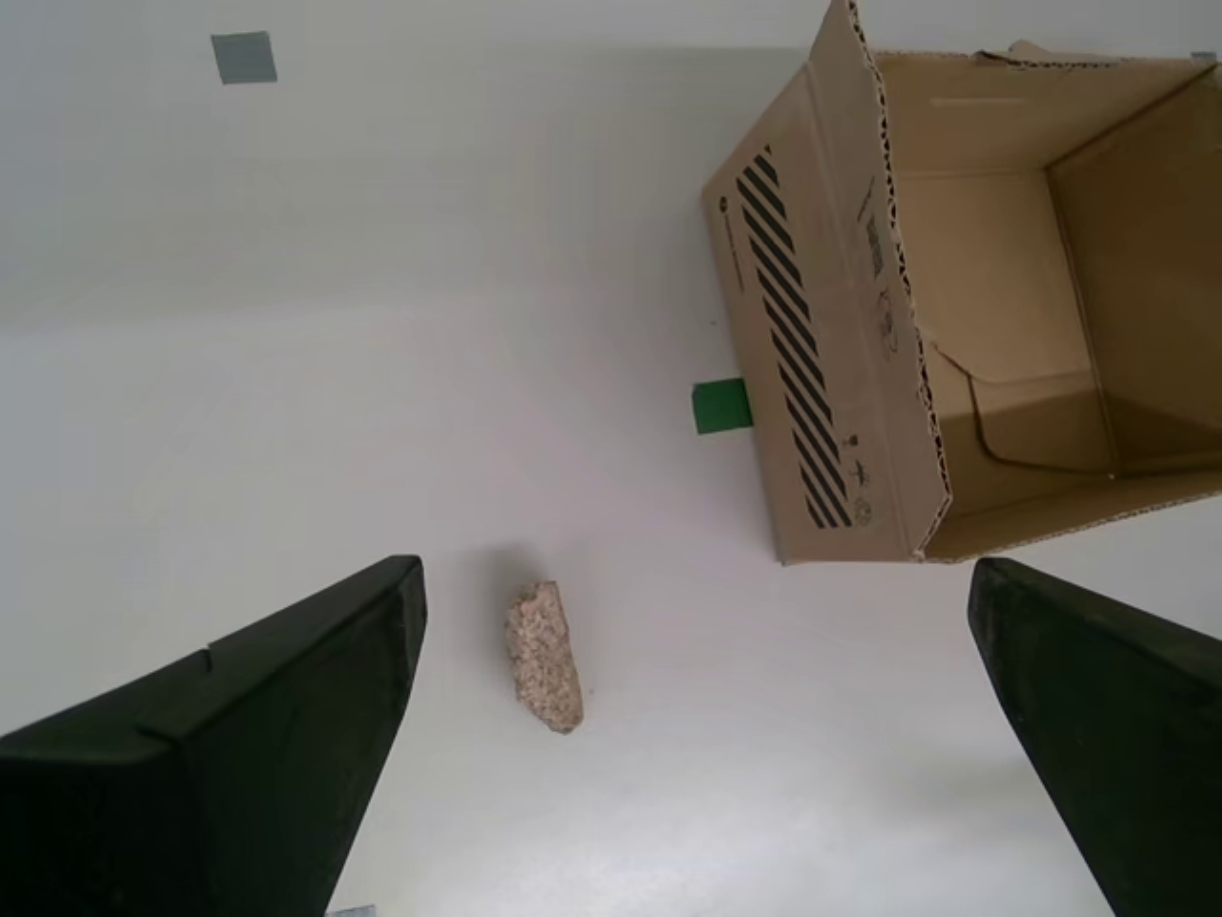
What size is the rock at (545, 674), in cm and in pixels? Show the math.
Physical size ≈ 6.1 cm
Edges: (528, 587), (556, 731)
Size in pixels = √((556 − 528)² + (731 − 587)²) = 147 px
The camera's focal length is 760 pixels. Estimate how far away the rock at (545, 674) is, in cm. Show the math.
Distance = focal length × physical size / size in pixels = 760 × 6.1 / 147 = 31.5 cm
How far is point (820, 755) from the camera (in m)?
0.364
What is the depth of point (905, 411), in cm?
24.6
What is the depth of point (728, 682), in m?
0.356
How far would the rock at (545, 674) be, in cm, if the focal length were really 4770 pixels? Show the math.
Distance = focal length × physical size / size in pixels = 4770 × 6.1 / 147 = 197.9 cm
